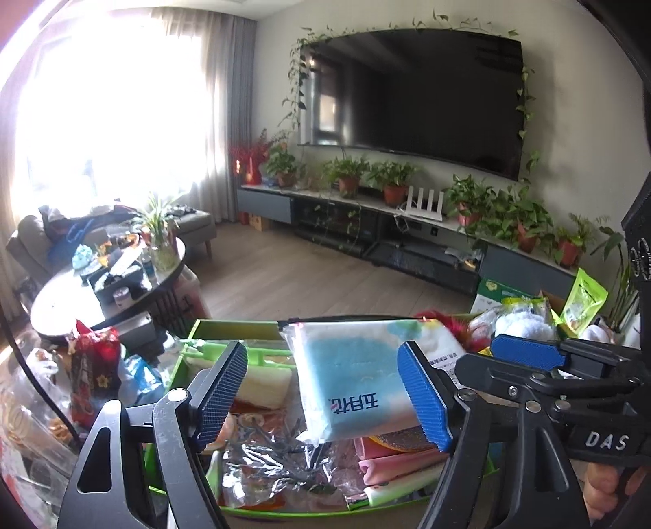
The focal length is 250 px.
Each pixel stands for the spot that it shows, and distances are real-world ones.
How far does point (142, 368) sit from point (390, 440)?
51.4 cm

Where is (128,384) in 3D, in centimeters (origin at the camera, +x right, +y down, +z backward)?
(-37.9, 20.5, -34.5)

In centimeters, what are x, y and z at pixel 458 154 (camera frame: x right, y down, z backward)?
(78.4, -72.2, -118.0)

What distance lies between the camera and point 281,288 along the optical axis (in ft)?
4.649

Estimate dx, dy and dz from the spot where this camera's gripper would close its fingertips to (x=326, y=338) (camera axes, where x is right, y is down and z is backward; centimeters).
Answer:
(0.2, 0.7, -4.2)

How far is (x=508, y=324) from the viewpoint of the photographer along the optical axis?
217mm

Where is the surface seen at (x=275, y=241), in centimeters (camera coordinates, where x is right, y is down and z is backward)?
(-38.8, -29.4, -198.0)

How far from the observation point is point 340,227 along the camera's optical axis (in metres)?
1.691

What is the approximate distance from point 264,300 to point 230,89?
207.2 centimetres

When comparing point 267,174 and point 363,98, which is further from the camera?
point 267,174

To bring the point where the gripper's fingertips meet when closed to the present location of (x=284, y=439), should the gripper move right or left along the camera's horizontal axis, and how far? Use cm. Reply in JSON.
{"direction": "left", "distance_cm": 3.1}

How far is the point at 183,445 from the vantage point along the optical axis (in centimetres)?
4.8

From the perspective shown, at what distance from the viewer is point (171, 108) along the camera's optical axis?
5.031 ft

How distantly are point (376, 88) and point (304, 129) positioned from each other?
0.693 metres

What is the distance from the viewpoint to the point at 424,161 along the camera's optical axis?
4.406ft

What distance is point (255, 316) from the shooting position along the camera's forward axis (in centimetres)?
120.4

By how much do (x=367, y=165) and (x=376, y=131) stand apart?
26.2cm

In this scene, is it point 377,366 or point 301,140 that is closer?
point 377,366

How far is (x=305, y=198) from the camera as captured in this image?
174.1cm

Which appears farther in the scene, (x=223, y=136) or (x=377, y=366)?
(x=223, y=136)

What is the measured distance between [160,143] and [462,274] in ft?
8.321

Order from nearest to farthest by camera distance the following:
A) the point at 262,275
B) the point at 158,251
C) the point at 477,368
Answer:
1. the point at 477,368
2. the point at 158,251
3. the point at 262,275

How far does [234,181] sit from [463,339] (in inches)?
93.59

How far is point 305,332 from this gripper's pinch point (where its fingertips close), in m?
0.045

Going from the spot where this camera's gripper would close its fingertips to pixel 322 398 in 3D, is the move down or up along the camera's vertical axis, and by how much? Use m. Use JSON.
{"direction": "down", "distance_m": 0.035}

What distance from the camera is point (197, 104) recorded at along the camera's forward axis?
5.529 feet

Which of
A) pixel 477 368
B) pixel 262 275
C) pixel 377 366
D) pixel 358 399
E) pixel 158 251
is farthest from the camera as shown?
pixel 262 275
